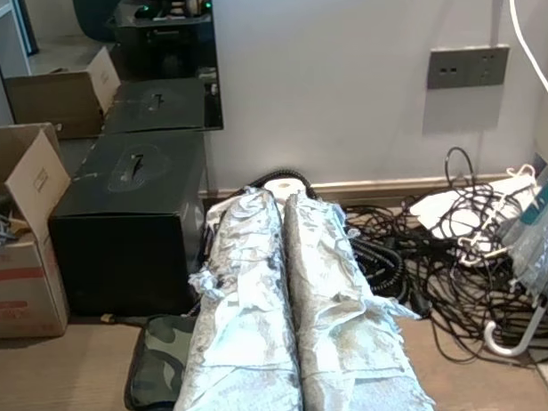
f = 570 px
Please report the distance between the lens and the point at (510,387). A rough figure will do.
1.00 metres

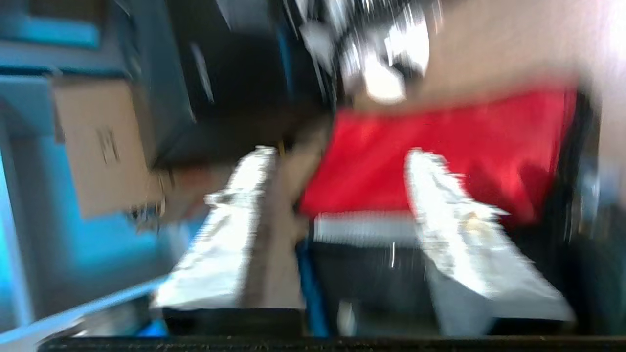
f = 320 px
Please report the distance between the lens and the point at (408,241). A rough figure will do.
0.29 metres

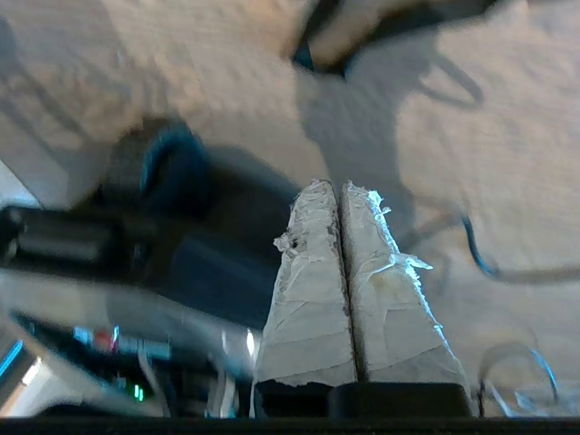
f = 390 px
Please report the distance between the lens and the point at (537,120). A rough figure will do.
0.38 metres

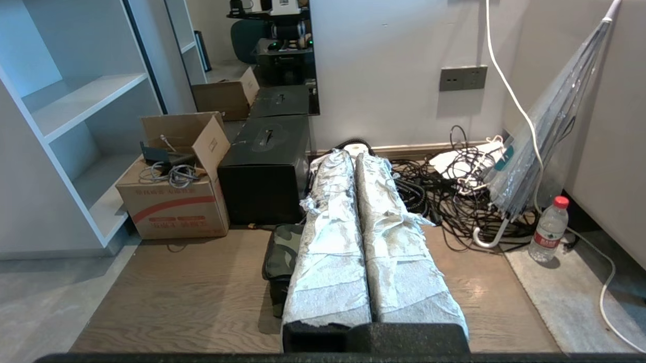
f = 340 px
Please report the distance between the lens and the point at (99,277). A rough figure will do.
1.06 metres

